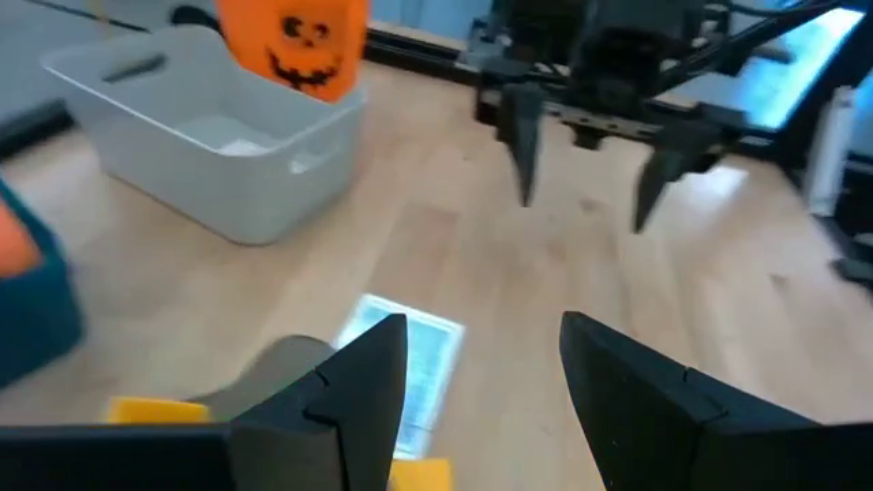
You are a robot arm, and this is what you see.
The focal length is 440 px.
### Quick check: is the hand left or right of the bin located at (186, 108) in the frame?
Right

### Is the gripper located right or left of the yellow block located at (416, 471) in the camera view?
Right

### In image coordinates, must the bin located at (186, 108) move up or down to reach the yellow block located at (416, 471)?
Down

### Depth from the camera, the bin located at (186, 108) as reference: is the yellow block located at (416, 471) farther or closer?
Closer

